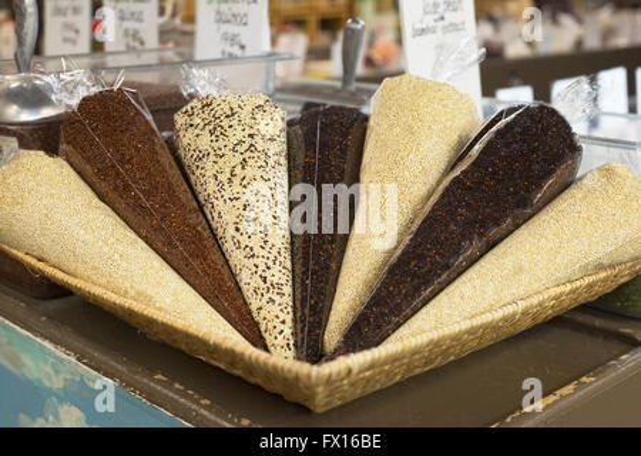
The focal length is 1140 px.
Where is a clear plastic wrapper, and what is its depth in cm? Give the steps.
Location: (244, 193)
Opposite edges: (210, 70), (287, 355)
Size in pixels = √((287 − 210)² + (355 − 70)²) = 295 px
Actual size ≈ 28.8 cm
Distance = focal length × actual size / size in pixels = 1140 × 28.8 / 295 = 111.3 cm
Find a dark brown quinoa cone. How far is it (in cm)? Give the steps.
Location: (151, 195)
Opposite edges: (83, 99), (262, 346)
Size in pixels = √((262 − 83)² + (346 − 99)²) = 305 px
Actual size ≈ 30.2 cm
Distance = focal length × actual size / size in pixels = 1140 × 30.2 / 305 = 112.9 cm
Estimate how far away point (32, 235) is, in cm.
111.1
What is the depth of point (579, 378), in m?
1.019
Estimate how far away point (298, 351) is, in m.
0.989
